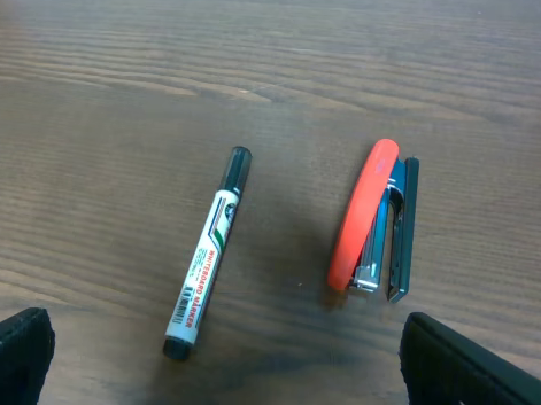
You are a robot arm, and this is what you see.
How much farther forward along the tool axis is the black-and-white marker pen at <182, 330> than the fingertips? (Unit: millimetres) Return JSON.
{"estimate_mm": 68}

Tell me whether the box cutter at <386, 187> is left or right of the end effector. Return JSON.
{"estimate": "right"}

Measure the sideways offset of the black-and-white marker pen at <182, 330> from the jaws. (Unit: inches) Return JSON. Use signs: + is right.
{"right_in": -0.8}

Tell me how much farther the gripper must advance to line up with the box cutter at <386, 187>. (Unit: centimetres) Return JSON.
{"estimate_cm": 13.3}

